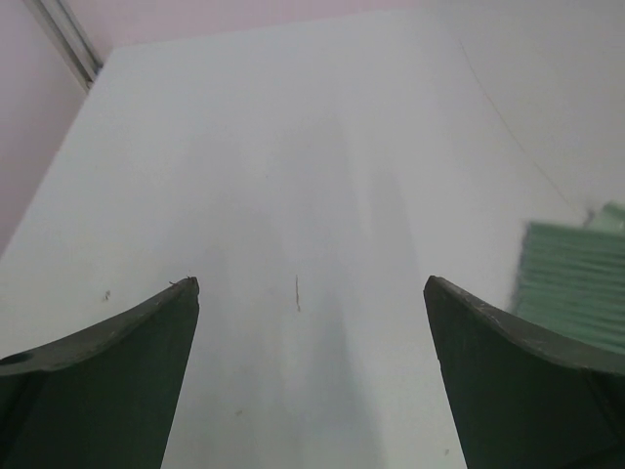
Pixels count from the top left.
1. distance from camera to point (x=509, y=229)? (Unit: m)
It's about 0.268 m away.
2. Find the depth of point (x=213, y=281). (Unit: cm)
27.1 cm, roughly.
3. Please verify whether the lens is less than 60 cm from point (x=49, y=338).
yes
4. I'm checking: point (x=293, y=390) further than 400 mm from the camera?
no
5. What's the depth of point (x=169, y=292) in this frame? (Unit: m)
Depth: 0.124 m.
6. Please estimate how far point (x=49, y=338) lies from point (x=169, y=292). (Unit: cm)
19.8 cm
